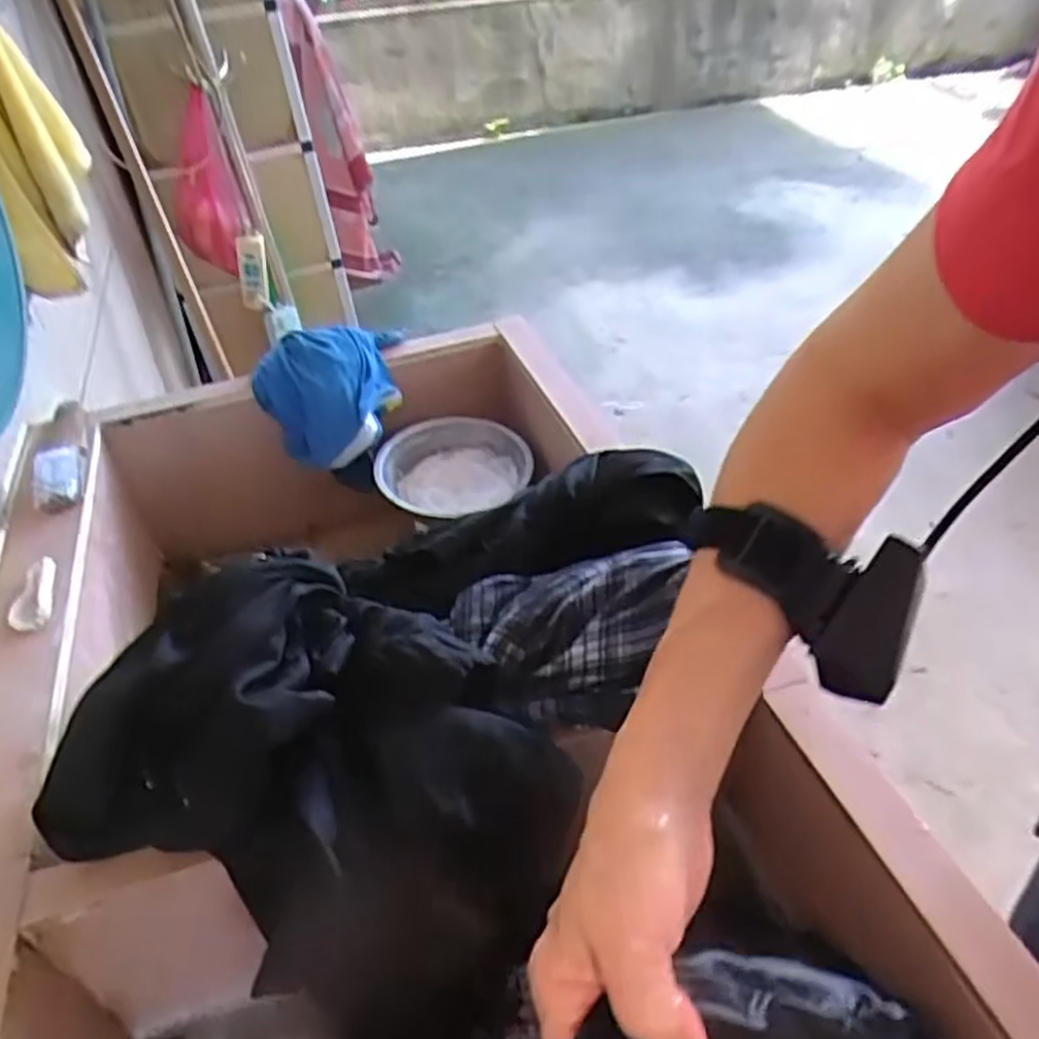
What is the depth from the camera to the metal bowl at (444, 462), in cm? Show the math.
Edges: (376, 486), (527, 444)
Actual size across the view ≈ 17.8 cm
Apparent size = √((527 − 376)² + (486 − 444)²) = 157 px
Focal length ≈ 800 px
Distance from the camera = focal length × actual size / apparent size = 800 × 17.8 / 157 = 90.7 cm
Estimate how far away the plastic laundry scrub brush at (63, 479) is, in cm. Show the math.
Edges: (58, 446), (58, 512)
Actual size across the view ≈ 6.1 cm
Apparent size = 512 − 446 = 66 px
Distance from the camera = focal length × actual size / apparent size = 800 × 6.1 / 66 = 73.9 cm
